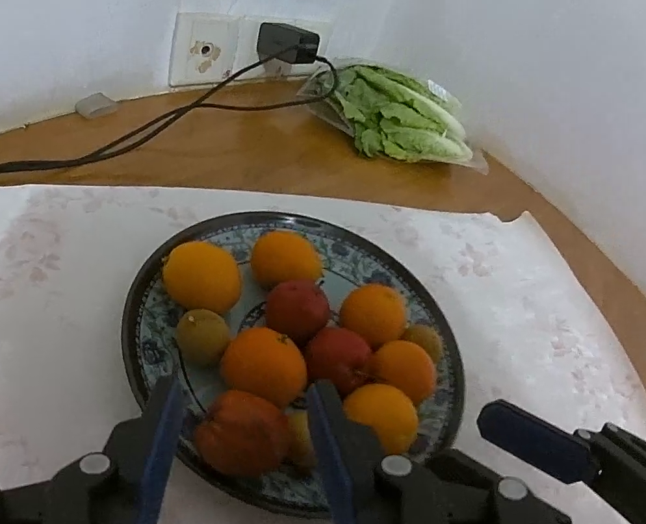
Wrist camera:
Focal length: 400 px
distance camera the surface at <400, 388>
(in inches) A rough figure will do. The camera is 7 in from the surface at <400, 388>.
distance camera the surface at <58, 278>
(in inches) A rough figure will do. The camera is 7 in from the surface at <58, 278>.
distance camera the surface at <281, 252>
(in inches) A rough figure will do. The camera is 8 in from the surface at <281, 252>.
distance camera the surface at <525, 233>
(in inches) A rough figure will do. The camera is 16 in from the surface at <525, 233>.
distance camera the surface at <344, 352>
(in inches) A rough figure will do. The camera is 7 in from the surface at <344, 352>.
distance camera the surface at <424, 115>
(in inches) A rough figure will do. The camera is 17 in from the surface at <424, 115>.
